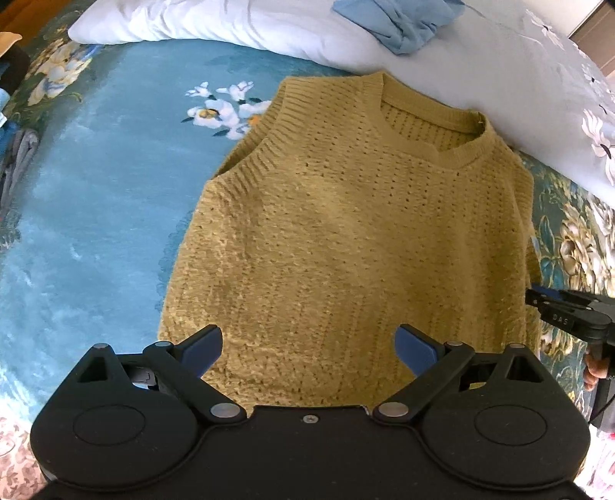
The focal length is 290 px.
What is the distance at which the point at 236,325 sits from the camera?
0.24m

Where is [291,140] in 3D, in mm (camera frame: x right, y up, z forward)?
(-23, 123, 285)

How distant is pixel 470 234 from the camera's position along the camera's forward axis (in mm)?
296

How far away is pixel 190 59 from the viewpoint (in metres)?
0.31

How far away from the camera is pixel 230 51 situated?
32.3cm

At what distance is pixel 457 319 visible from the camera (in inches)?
10.52

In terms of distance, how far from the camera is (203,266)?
0.24 metres

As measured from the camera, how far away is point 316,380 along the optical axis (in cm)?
24.6

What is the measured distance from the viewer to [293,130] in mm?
288

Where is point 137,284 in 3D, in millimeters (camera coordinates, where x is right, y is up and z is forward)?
(-180, -28, 252)

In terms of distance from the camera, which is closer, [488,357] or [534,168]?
[488,357]

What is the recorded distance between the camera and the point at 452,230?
11.52 inches

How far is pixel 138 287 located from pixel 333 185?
0.738ft

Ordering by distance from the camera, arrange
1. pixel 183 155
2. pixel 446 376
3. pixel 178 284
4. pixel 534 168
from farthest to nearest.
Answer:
1. pixel 534 168
2. pixel 183 155
3. pixel 178 284
4. pixel 446 376

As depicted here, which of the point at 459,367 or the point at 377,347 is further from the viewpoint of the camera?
the point at 377,347

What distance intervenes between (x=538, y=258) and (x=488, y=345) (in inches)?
7.02

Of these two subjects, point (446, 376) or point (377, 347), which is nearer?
point (446, 376)

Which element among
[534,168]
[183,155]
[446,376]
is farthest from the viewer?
[534,168]

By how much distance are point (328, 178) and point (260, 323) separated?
155 mm

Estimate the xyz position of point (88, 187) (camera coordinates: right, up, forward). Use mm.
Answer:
(-273, 85, 262)

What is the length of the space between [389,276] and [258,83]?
28.8 centimetres

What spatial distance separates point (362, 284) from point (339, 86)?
237 millimetres

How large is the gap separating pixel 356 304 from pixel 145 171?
0.27 meters
